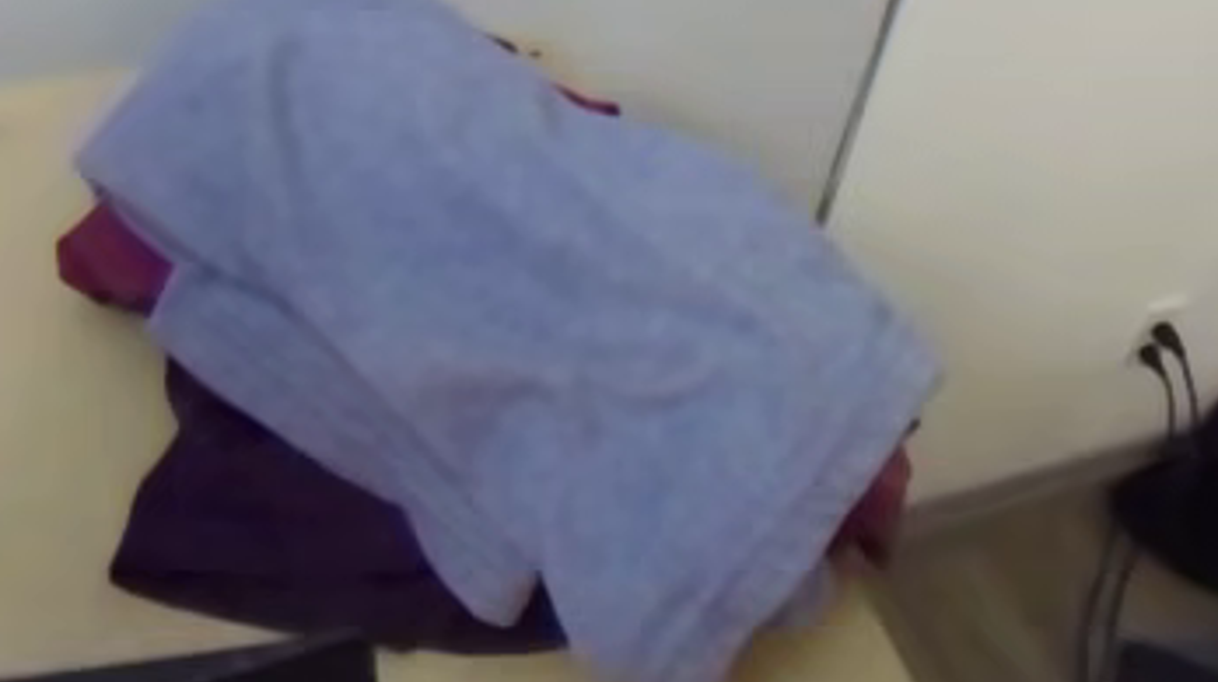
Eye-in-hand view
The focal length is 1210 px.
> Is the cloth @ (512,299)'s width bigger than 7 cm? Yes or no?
yes
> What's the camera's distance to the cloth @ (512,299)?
approximately 35.3 cm
